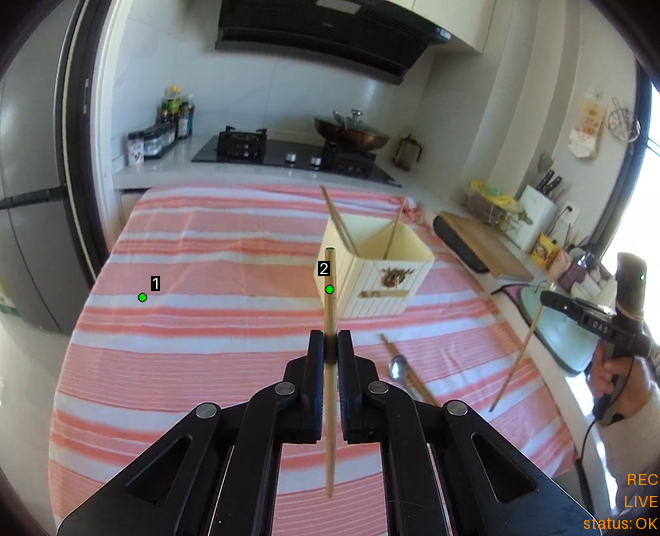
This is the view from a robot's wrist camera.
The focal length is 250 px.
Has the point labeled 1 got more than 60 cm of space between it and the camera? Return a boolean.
False
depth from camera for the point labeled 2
In camera coordinates, the point labeled 2 has a depth of 14.7 cm.
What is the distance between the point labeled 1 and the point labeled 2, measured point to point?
distance from the point labeled 1 to the point labeled 2 is roughly 35.0 cm
